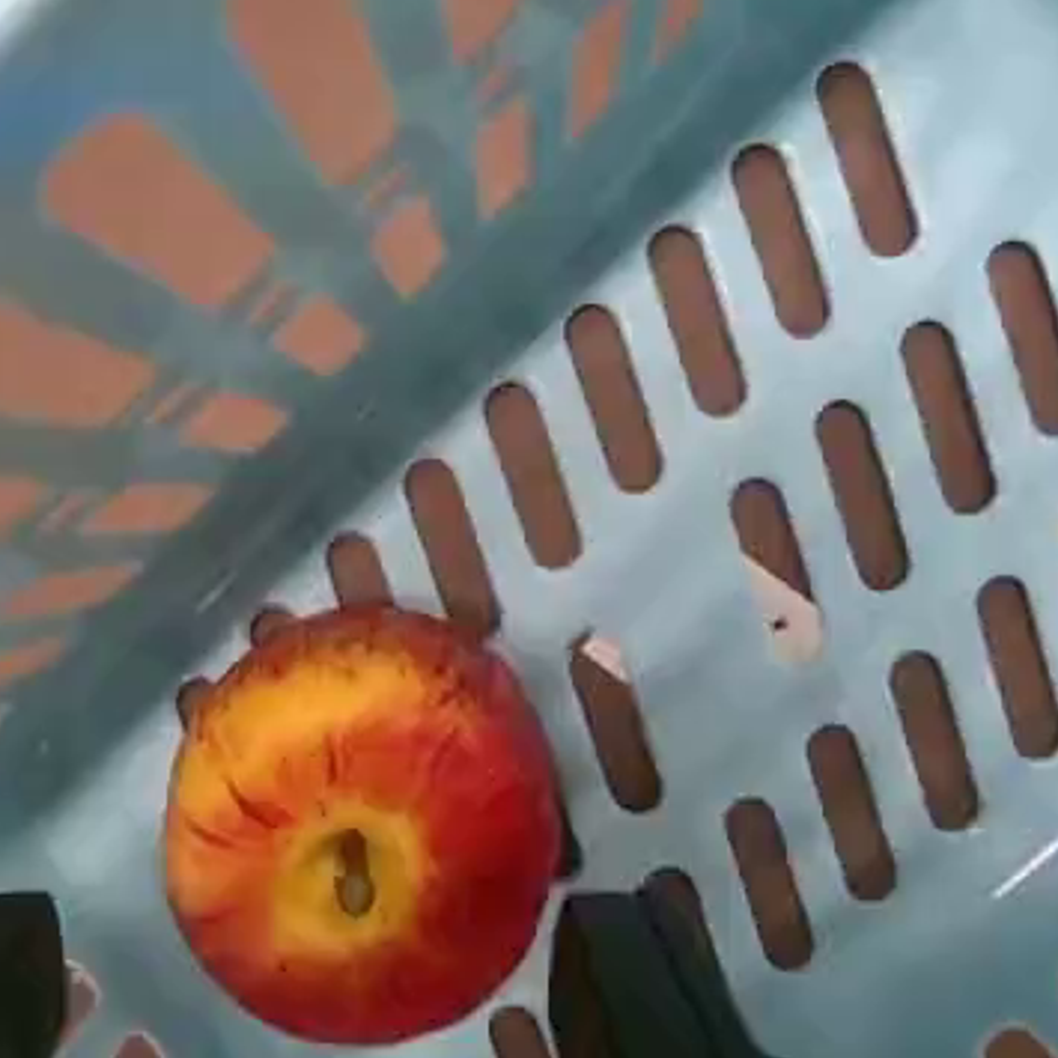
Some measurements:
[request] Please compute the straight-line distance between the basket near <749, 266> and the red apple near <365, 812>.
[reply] Just about 12.8 cm.
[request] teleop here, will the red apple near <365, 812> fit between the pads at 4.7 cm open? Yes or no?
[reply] no
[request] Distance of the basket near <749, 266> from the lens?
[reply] That's 22.2 cm.
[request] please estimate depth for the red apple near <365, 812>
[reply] 17.8 cm, roughly.
